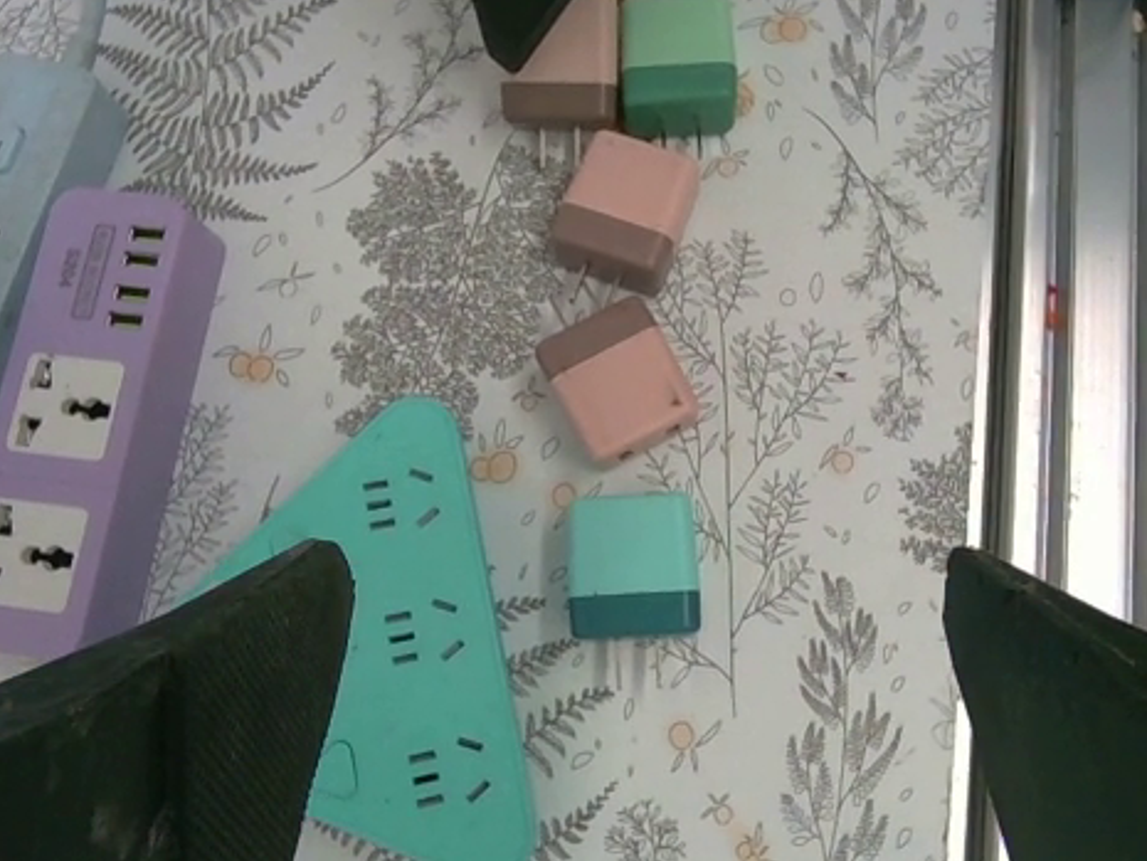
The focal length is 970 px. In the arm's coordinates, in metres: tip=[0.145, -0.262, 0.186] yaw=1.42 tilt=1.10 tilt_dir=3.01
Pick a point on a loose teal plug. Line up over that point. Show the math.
Loose teal plug: pixel (632, 568)
Where the gripper would land: (673, 616)
Gap right in the image ≈ -0.012 m
Gap up in the image ≈ 0.014 m
Image right, in the arm's axes = (cos(yaw), sin(yaw)) = (cos(1.42), sin(1.42)) = (0.150, 0.989)
Image up, in the arm's axes = (-sin(yaw), cos(yaw)) = (-0.989, 0.150)
Move = gap right × image right + gap up × image up = -0.012 × (0.150, 0.989) + 0.014 × (-0.989, 0.150) = (-0.016, -0.010) m
Target = tip + move = (0.145, -0.262) + (-0.016, -0.010) = (0.129, -0.272) m
Distance to move = √((-0.016)² + (-0.010)²) = 0.019 m
Lined up before the move (within 0.02 m)? 0.019 < 0.02, so yes
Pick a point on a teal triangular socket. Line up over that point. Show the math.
Teal triangular socket: pixel (405, 640)
Where the gripper would land: (673, 616)
Gap right in the image ≈ -0.082 m
Gap up in the image ≈ -0.008 m
Image right, in the arm's axes = (cos(yaw), sin(yaw)) = (cos(1.42), sin(1.42)) = (0.150, 0.989)
Image up, in the arm's axes = (-sin(yaw), cos(yaw)) = (-0.989, 0.150)
Move = gap right × image right + gap up × image up = -0.082 × (0.150, 0.989) + (-0.008) × (-0.989, 0.150) = (-0.004, -0.082) m
Target = tip + move = (0.145, -0.262) + (-0.004, -0.082) = (0.141, -0.344) m
Distance to move = √((-0.004)² + (-0.082)²) = 0.082 m
Lined up before the move (within 0.02 m)? 0.082 ≥ 0.02, so no
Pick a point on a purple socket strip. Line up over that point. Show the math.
Purple socket strip: pixel (75, 405)
Where the gripper would land: (673, 616)
Gap right in the image ≈ -0.198 m
Gap up in the image ≈ 0.068 m
Image right, in the arm's axes = (cos(yaw), sin(yaw)) = (cos(1.42), sin(1.42)) = (0.150, 0.989)
Image up, in the arm's axes = (-sin(yaw), cos(yaw)) = (-0.989, 0.150)
Move = gap right × image right + gap up × image up = -0.198 × (0.150, 0.989) + 0.068 × (-0.989, 0.150) = (-0.097, -0.186) m
Target = tip + move = (0.145, -0.262) + (-0.097, -0.186) = (0.048, -0.448) m
Distance to move = √((-0.097)² + (-0.186)²) = 0.210 m
Lined up before the move (within 0.02 m)? 0.210 ≥ 0.02, so no
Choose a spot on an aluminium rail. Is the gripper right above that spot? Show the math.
Aluminium rail: pixel (1135, 344)
Where the gripper would land: (673, 616)
Gap right in the image ≈ 0.164 m
Gap up in the image ≈ 0.096 m
Image right, in the arm's axes = (cos(yaw), sin(yaw)) = (cos(1.42), sin(1.42)) = (0.150, 0.989)
Image up, in the arm's axes = (-sin(yaw), cos(yaw)) = (-0.989, 0.150)
Move = gap right × image right + gap up × image up = 0.164 × (0.150, 0.989) + 0.096 × (-0.989, 0.150) = (-0.070, 0.177) m
Target = tip + move = (0.145, -0.262) + (-0.070, 0.177) = (0.075, -0.085) m
Distance to move = √((-0.070)² + 0.177²) = 0.190 m
Lined up (within 0.02 m)? 0.190 ≥ 0.02, so no
